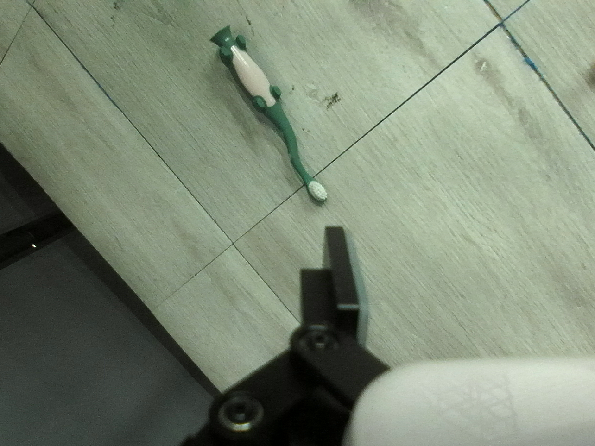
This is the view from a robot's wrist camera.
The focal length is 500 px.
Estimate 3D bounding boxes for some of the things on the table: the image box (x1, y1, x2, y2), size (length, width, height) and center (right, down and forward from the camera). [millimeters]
green toothbrush: [211, 26, 327, 202], [167, 22, 19], [-18, -93, 443] mm

